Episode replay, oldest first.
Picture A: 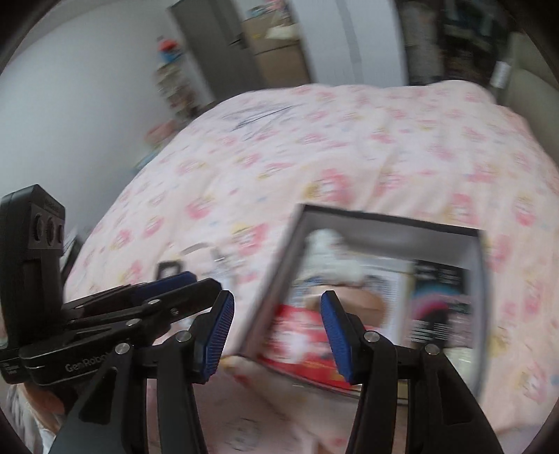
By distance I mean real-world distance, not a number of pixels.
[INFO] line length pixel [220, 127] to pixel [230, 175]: 0.429 metres
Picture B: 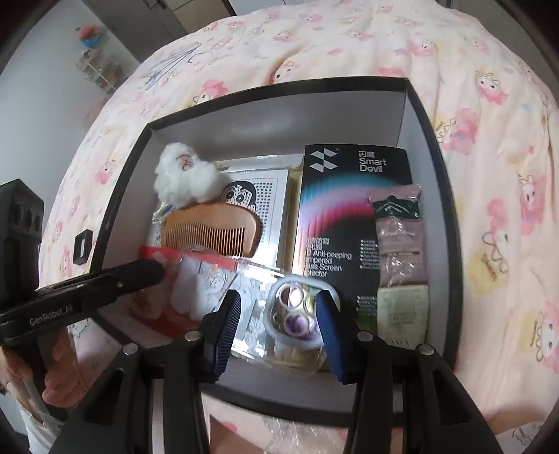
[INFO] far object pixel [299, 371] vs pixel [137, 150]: pixel [137, 150]
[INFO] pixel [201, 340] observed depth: 0.075 metres
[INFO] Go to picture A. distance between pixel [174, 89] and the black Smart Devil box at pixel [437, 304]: 2.677 metres
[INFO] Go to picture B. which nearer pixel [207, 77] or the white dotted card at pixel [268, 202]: the white dotted card at pixel [268, 202]
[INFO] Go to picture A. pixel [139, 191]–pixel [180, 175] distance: 0.285 metres
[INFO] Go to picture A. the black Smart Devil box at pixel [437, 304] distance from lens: 0.235 metres
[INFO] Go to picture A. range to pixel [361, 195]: 0.412 metres
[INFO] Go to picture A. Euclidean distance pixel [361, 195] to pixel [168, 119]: 2.336 metres
